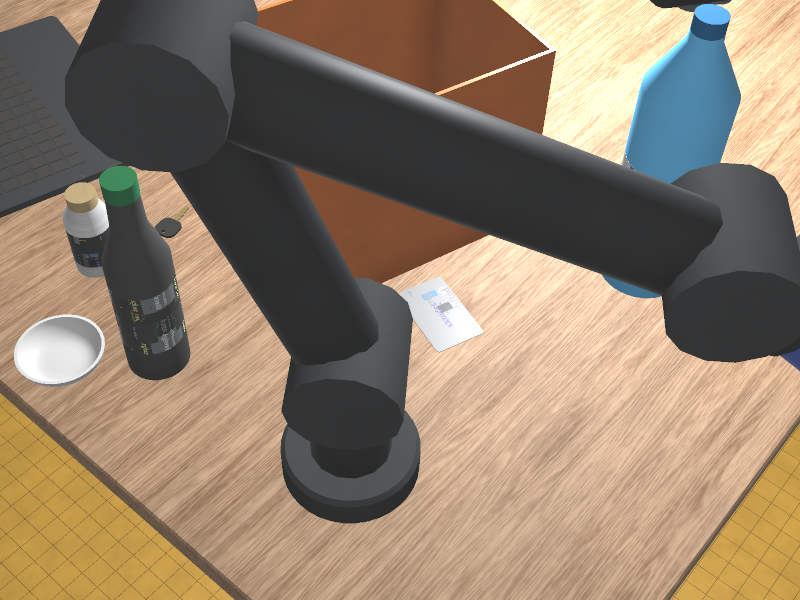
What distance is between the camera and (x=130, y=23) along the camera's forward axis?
0.585 metres

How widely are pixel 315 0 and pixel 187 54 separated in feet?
1.699

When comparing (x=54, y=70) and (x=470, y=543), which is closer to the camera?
(x=470, y=543)

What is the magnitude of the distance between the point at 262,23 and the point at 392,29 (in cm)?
16.3

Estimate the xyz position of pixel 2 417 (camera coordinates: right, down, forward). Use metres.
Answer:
(-0.756, 0.223, 2.044)

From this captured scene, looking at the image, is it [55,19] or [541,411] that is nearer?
[541,411]

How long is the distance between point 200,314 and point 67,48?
470 mm

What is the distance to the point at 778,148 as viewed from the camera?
1264 millimetres

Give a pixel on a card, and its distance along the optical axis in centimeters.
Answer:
(440, 314), 108.2 centimeters

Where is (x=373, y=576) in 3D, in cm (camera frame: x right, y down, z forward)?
(-2.2, 23.0, 89.4)

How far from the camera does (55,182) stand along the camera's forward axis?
3.862 feet

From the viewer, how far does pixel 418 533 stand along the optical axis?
0.921 meters

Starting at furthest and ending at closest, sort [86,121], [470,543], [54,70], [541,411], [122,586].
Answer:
1. [122,586]
2. [54,70]
3. [541,411]
4. [470,543]
5. [86,121]

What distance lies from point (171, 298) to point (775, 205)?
51.6 centimetres

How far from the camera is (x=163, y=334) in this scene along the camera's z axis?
97.6 centimetres

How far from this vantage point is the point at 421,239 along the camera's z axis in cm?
109.6

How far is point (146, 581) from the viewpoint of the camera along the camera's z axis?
6.012 ft

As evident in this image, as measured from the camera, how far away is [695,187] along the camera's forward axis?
2.403ft
